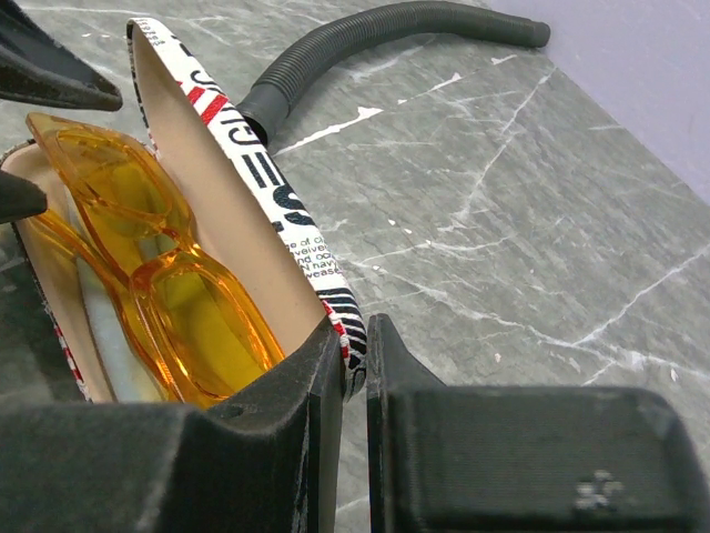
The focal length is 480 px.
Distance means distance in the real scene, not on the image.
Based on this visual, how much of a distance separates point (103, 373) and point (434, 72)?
33.0 centimetres

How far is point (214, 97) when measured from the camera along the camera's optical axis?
15.4cm

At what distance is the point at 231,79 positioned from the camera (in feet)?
0.939

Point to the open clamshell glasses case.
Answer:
(271, 200)

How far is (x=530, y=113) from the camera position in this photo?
16.24 inches

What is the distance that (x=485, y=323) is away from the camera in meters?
0.260

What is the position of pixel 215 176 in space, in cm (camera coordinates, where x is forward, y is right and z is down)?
(17.0, -4.8, -3.2)

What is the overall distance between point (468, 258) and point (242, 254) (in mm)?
156

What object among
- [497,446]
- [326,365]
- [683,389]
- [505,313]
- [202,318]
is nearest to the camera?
[497,446]

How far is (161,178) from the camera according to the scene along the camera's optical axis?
0.194 metres

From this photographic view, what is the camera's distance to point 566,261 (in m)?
0.318

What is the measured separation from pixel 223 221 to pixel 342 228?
9.3 cm

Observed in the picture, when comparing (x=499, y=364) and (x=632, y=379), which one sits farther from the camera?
(x=632, y=379)

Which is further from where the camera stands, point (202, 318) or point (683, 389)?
point (683, 389)

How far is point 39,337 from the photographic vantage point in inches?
6.86

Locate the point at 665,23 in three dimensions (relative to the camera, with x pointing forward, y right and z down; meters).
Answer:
(0.420, 0.282, -0.221)

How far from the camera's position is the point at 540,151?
0.384 meters
